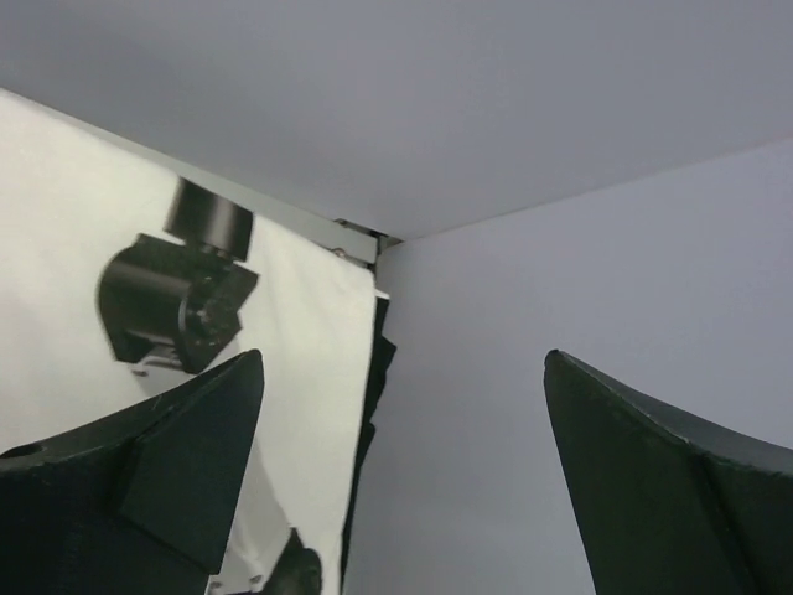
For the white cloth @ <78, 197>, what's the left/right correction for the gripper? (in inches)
5 inches left.

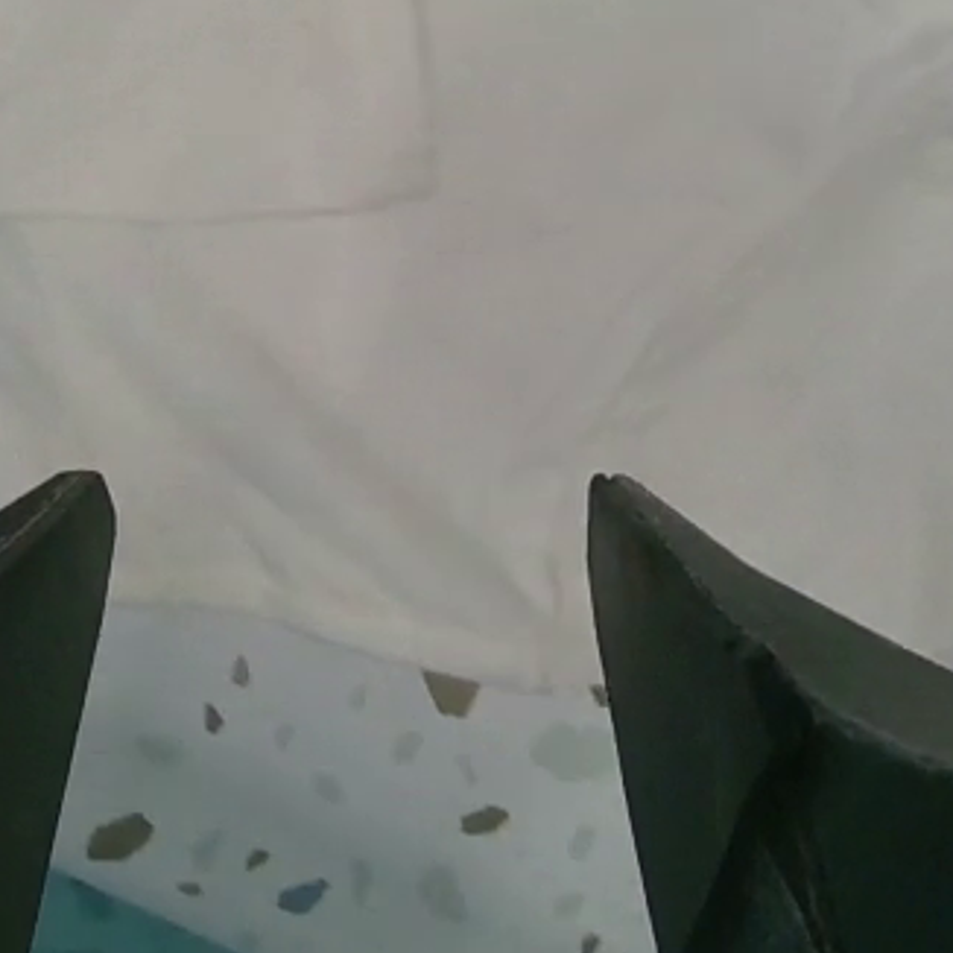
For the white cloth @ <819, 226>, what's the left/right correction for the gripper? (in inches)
5 inches right.

